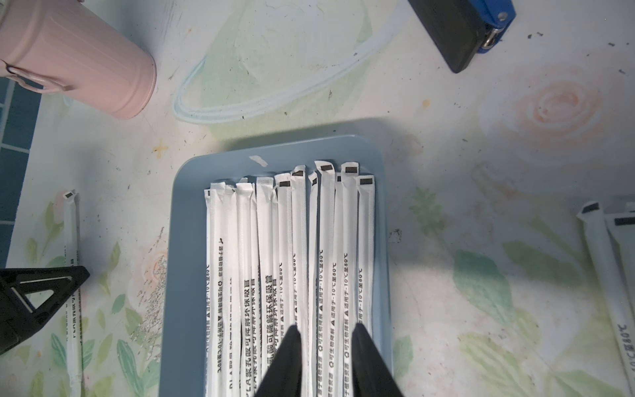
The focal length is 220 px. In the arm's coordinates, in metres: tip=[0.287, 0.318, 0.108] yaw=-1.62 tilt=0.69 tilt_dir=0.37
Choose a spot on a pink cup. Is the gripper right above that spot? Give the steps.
Pink cup: pixel (63, 48)
Going straight down, the gripper lands at: (355, 291)
Offset right in the picture: about -0.261 m
Offset up in the picture: about 0.202 m
Picture right, in the arm's axes = (cos(yaw), sin(yaw)) = (cos(-1.62), sin(-1.62)) = (-0.049, -0.999)
Picture up, in the arm's axes = (-sin(yaw), cos(yaw)) = (0.999, -0.049)
Move = offset right * picture right + offset up * picture up = -0.261 * (-0.049, -0.999) + 0.202 * (0.999, -0.049) = (0.215, 0.251) m
New position = tip + move = (0.287, 0.318) + (0.215, 0.251) = (0.502, 0.569) m
Distance to move = sqrt(0.215^2 + 0.251^2) = 0.330 m
Lined up (within 0.02 m)? 0.330 >= 0.02, so no
